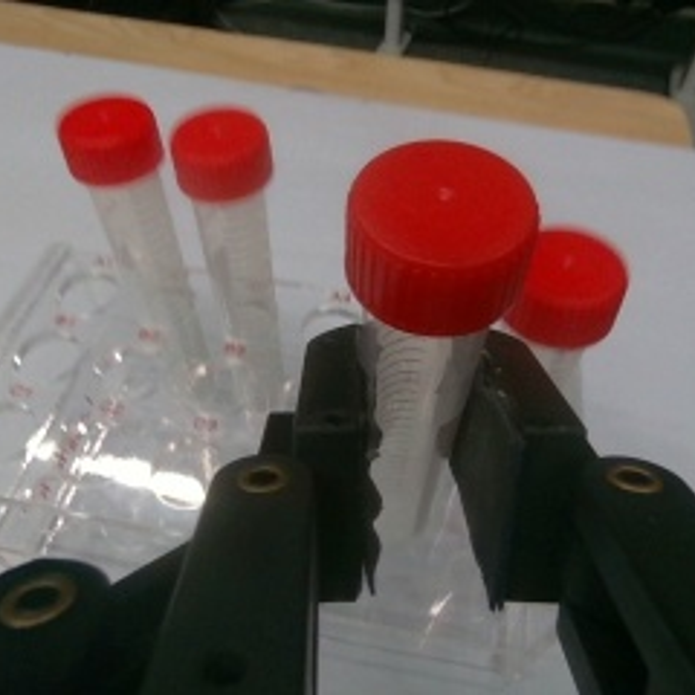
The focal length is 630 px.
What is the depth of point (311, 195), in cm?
32.1
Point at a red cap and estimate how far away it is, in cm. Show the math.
Pixel: (441, 207)
Endpoints: (441, 143), (441, 334)
Span in the image = 334 - 143 = 191 px
True span: about 1.9 cm
Depth = focal length * true span / span in the image = 630 * 1.9 / 191 = 6.3 cm
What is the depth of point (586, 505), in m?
0.069
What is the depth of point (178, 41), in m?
0.463
